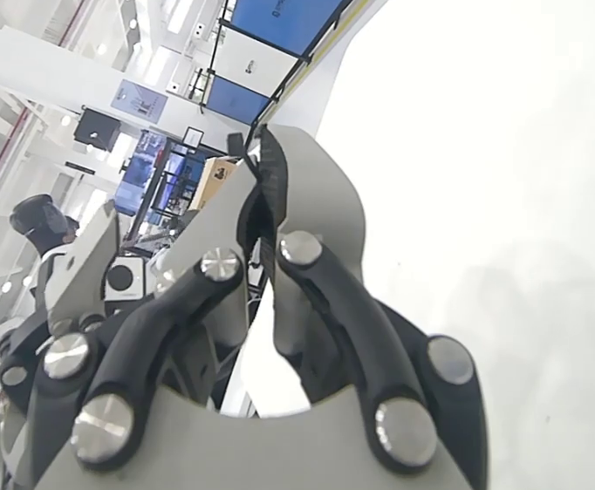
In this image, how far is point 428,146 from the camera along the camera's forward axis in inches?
12.81

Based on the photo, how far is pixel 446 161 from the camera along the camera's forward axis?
0.30 metres

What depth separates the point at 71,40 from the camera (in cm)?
449.0

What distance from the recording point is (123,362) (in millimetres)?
71

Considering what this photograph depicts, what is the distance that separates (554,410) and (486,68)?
222mm

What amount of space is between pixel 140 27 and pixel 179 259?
6448 mm

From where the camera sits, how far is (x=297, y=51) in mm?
3669

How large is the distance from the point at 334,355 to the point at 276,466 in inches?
1.06

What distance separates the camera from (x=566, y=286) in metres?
0.19

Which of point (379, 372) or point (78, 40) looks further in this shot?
point (78, 40)

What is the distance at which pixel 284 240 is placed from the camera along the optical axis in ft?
0.30

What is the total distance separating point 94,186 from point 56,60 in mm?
2242

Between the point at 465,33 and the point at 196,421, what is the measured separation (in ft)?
1.20

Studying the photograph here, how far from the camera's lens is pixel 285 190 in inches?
4.16

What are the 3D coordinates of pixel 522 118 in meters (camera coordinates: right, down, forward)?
(0.138, -0.080, 0.239)

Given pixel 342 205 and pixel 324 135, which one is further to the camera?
pixel 324 135

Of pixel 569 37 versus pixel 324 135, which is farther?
pixel 324 135

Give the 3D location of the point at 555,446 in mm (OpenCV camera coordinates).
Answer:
(101, 75, 184)

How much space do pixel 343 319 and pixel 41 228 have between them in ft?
6.16

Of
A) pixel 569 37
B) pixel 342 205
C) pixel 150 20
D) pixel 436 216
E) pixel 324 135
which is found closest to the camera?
pixel 342 205

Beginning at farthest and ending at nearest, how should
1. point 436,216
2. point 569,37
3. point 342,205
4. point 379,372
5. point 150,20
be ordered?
point 150,20 → point 436,216 → point 569,37 → point 342,205 → point 379,372

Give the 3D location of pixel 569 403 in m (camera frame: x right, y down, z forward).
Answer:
(0.107, 0.059, 0.182)

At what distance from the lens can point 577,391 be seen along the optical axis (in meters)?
0.18
